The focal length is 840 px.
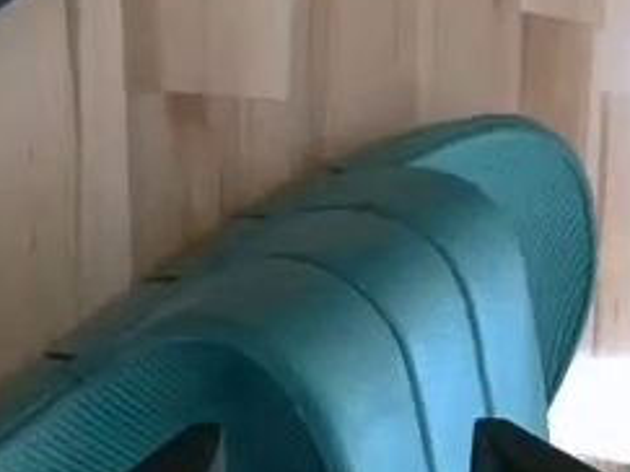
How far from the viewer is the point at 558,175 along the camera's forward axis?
0.220 metres

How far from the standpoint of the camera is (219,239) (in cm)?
18.2

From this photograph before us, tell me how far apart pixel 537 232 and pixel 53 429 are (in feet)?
0.418

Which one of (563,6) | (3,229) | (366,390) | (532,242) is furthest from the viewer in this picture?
(563,6)

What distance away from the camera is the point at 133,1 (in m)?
0.175

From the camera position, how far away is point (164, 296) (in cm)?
15.8

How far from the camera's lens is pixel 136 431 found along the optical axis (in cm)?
15.2

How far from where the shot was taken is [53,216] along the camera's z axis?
166mm

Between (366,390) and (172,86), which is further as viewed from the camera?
(172,86)

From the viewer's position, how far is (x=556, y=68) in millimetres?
268

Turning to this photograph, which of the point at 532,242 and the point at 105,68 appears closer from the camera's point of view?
the point at 105,68

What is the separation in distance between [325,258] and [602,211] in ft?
0.549

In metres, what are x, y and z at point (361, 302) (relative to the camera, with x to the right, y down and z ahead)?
(0.008, 0.012, 0.144)

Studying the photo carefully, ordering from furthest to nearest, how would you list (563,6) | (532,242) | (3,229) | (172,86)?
(563,6) > (532,242) > (172,86) > (3,229)

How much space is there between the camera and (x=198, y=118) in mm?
186

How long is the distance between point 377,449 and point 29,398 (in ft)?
0.204

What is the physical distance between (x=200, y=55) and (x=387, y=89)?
5.7 centimetres

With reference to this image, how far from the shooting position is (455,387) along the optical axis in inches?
6.09

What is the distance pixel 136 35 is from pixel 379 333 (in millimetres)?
82

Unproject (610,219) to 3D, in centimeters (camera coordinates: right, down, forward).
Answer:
(10.1, -0.5, 29.2)

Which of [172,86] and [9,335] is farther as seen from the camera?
[172,86]

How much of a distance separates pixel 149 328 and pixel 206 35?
0.073 metres

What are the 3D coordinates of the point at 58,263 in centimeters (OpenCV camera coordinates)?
(-5.2, 0.6, 16.7)
